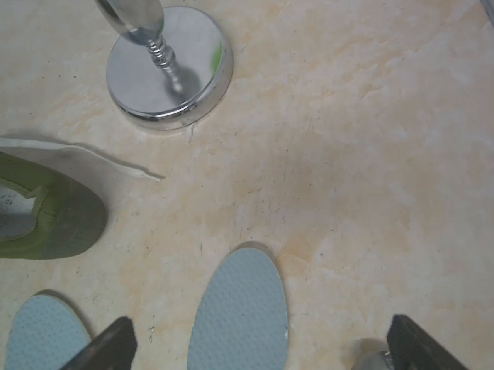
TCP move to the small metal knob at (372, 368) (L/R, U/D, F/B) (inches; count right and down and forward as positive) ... (3.1, 4.7, 1.9)
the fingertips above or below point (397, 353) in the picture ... above
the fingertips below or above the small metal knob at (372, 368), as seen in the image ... above
